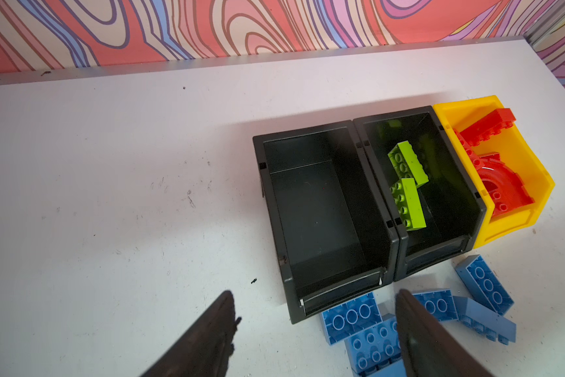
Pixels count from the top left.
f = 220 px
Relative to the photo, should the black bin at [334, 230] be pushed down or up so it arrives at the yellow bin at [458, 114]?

Up

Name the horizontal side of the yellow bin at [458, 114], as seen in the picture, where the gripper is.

Left

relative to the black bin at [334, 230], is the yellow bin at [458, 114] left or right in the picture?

Right

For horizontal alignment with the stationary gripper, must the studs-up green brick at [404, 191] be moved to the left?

Yes

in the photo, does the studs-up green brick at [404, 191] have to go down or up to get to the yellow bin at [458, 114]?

Up

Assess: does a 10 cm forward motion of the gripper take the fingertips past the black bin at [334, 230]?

No

